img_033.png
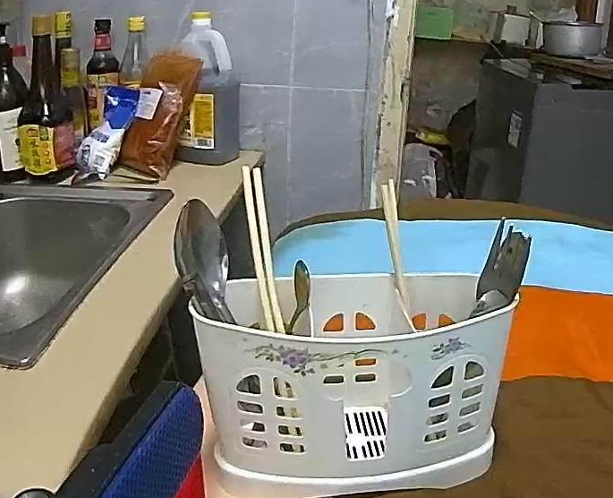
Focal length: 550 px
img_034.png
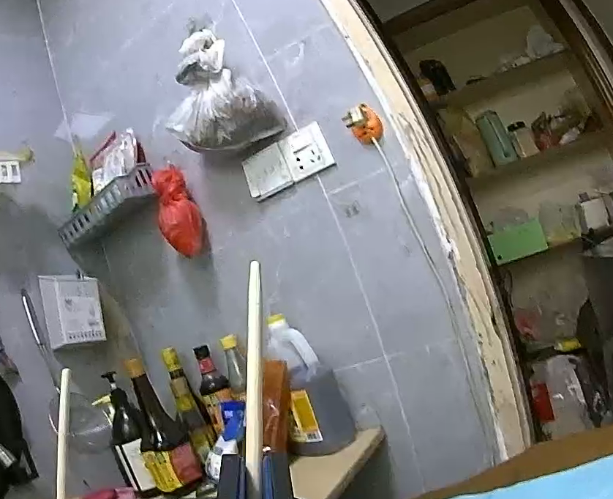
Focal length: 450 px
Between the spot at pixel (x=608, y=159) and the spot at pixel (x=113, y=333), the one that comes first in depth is the spot at pixel (x=113, y=333).
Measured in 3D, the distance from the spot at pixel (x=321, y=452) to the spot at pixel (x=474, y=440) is 27.5 cm.
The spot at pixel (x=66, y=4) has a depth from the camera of 111.4 cm.
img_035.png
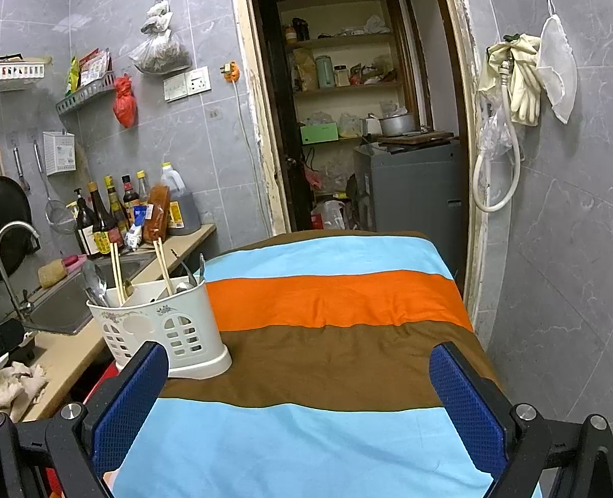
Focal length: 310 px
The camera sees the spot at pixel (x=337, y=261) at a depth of 63.5 cm.
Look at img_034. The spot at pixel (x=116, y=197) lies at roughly 86.3 cm from the camera.
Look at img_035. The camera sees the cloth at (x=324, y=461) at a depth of 24.1 cm.
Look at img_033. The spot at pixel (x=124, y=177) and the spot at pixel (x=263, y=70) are 30.5 cm apart.
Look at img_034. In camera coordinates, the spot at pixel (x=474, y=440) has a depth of 69.5 cm.
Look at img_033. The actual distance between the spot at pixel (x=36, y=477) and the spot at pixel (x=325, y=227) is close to 45.4 cm.
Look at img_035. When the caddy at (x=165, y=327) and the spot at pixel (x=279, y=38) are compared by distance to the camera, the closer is the caddy at (x=165, y=327).
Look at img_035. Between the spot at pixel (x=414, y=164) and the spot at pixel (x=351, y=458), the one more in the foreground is the spot at pixel (x=351, y=458).
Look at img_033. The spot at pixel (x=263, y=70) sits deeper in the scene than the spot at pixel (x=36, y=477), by 61.5 cm.
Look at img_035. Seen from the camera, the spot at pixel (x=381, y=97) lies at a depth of 207.2 cm.
